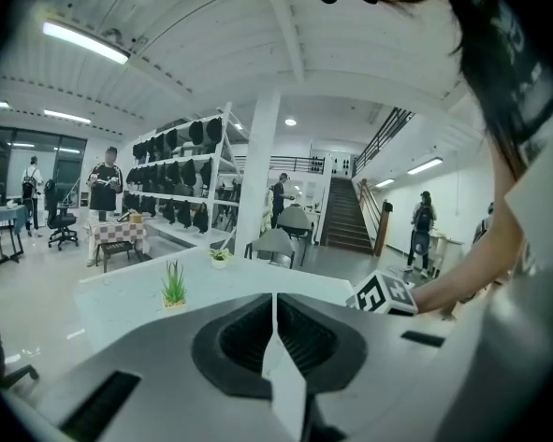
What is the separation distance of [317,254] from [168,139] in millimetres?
2918

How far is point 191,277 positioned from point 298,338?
0.475 m

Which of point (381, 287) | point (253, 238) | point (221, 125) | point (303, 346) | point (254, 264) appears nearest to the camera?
point (303, 346)

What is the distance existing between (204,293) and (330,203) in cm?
330.6

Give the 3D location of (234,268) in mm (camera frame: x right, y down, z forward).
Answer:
(-174, 199, 554)

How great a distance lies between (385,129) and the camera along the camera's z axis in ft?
9.918

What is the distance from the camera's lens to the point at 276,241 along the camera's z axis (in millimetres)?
1548

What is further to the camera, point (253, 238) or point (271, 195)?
point (271, 195)

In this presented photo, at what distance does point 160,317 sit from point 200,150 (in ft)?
5.387

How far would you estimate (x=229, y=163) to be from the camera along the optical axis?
139.9 centimetres

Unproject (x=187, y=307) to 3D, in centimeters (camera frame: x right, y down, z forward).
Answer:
(-22.1, 21.9, 28.3)

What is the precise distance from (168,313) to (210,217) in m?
1.078

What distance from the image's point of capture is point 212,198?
120.0 cm

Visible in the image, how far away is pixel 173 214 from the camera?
129.6cm

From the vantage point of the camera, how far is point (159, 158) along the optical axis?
159.1cm

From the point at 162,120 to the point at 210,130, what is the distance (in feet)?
8.930

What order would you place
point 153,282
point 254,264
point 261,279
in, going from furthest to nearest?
point 254,264, point 261,279, point 153,282

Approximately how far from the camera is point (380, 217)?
293.7 centimetres

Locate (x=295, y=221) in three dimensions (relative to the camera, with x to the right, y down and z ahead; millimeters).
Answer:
(249, 13, 1861)

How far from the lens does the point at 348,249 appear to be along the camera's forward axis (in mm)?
3212

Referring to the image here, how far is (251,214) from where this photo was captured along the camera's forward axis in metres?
1.606

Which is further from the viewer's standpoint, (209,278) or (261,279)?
(261,279)
